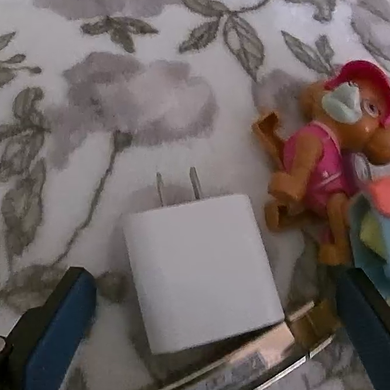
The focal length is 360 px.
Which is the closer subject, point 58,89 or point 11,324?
point 11,324

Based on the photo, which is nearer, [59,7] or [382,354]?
[382,354]

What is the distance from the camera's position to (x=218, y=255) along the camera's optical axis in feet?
0.343

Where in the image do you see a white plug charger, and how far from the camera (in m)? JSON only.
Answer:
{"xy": [197, 273], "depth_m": 0.102}

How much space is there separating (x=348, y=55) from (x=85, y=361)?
18.9 centimetres

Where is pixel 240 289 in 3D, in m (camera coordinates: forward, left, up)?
(0.102, -0.013, -0.027)

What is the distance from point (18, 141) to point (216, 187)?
0.269 ft

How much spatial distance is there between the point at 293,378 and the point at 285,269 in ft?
0.141

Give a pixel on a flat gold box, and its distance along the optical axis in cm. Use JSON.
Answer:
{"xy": [216, 383], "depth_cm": 9.8}

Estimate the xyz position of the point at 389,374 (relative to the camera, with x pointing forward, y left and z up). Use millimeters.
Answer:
(72, -47, -45)

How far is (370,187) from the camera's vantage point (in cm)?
10.4

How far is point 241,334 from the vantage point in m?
0.104

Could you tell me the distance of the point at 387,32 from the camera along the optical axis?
7.08 inches

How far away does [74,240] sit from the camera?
12.4 cm

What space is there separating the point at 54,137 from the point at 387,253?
12.7 cm

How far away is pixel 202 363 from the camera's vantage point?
11.7 cm

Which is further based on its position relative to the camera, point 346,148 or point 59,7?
point 59,7

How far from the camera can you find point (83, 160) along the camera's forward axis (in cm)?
13.4

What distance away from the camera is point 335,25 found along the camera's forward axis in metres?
0.174
